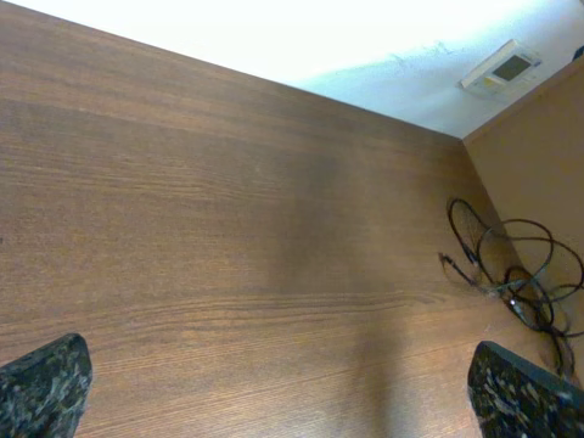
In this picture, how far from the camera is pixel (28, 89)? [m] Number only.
0.430

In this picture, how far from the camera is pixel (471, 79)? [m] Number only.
0.827

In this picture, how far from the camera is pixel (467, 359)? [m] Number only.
0.657

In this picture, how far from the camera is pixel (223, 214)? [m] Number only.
0.504

